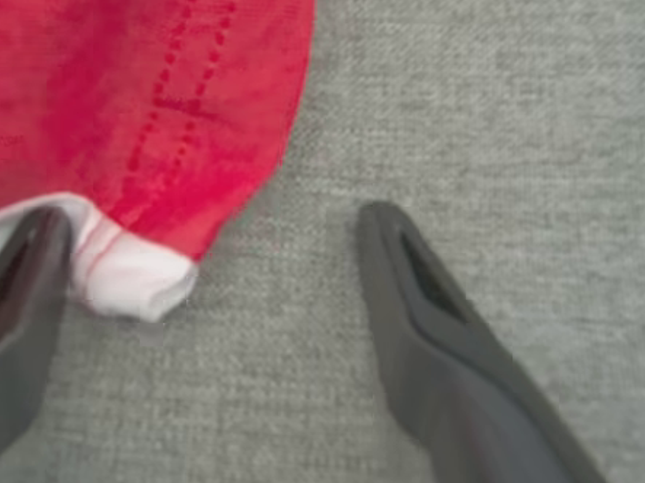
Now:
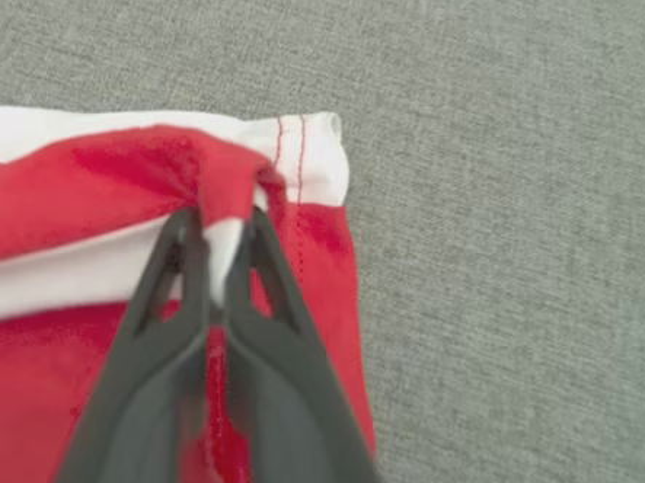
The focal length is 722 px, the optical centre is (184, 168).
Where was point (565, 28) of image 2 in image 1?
out of view
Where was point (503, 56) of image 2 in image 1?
out of view
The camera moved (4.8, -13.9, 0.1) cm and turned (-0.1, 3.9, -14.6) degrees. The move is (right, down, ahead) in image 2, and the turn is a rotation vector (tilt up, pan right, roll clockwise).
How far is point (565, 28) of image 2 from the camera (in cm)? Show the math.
In image 1: out of view, so can't triangulate
Depth ≈ 20.8 cm
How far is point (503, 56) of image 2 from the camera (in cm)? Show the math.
In image 1: out of view, so can't triangulate
Depth ≈ 20.0 cm
